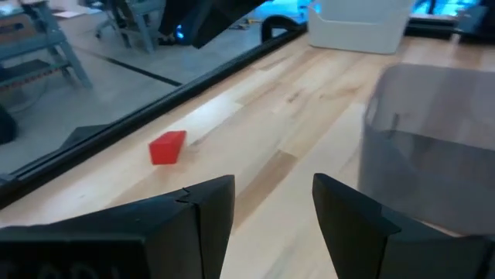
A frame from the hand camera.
The breadth of the red bar block near [165, 146] is about 0.038 m.
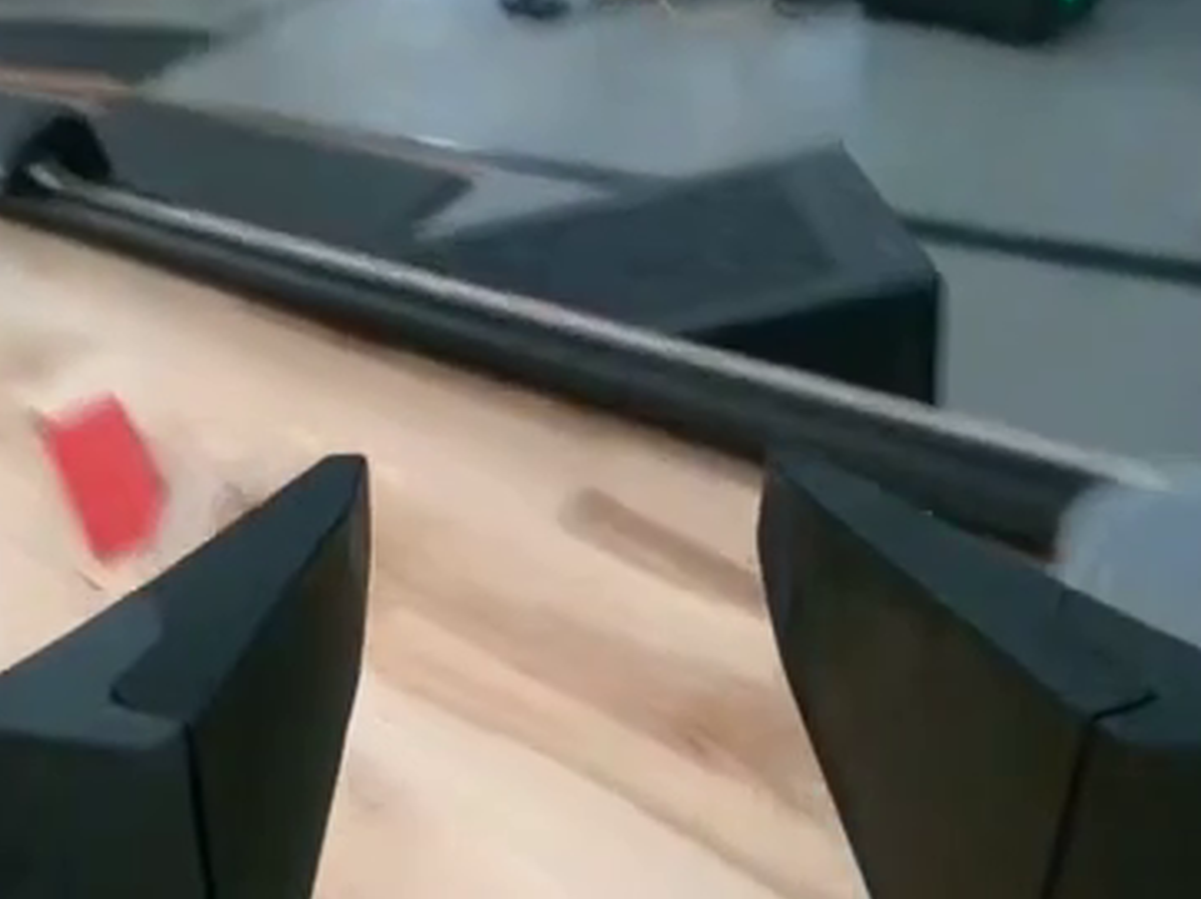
The breadth of the red block near [91, 439] is about 0.032 m.
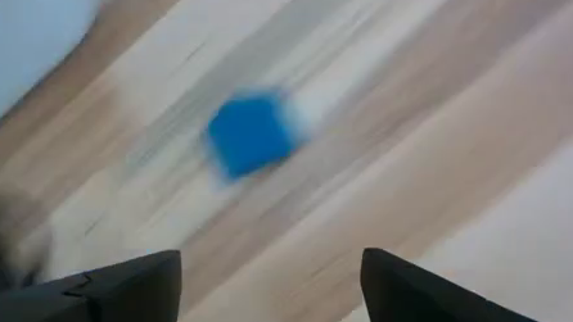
The breadth of the blue block near [249, 132] is about 0.038 m.
